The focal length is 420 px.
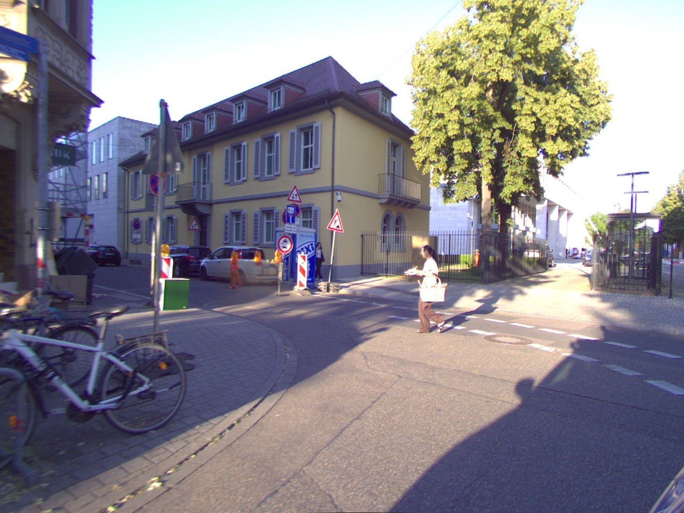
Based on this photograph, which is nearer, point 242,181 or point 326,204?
point 326,204

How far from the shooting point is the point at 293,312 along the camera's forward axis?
999 cm

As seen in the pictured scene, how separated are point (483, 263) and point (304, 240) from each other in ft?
30.9

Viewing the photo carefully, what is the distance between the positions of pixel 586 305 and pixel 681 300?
10.5ft

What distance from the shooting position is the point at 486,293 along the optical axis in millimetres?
14296

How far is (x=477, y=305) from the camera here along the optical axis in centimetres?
1204

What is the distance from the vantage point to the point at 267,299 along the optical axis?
1225 cm

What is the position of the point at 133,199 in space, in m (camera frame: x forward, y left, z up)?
(35.67, 17.11, 4.53)

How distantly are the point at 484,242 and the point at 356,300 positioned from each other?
10.5 meters

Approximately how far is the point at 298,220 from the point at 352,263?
135 inches

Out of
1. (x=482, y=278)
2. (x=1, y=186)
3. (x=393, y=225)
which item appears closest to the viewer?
(x=1, y=186)

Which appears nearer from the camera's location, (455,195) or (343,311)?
(343,311)

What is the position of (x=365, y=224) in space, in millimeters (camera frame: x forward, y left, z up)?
(21114, -1177, 1520)

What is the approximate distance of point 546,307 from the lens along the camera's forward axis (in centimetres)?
1138

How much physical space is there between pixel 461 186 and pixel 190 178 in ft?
61.0

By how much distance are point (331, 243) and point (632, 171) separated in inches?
532

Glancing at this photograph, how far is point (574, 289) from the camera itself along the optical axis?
14870 millimetres

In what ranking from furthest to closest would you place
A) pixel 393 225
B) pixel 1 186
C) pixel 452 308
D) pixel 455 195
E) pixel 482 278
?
pixel 393 225 → pixel 455 195 → pixel 482 278 → pixel 452 308 → pixel 1 186

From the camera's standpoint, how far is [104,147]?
40661 millimetres

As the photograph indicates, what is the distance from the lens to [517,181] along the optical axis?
21.4 m

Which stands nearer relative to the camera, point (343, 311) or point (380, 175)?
point (343, 311)

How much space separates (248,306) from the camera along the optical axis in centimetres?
1115

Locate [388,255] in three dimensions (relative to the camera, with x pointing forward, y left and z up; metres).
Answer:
(19.96, -2.21, 0.06)
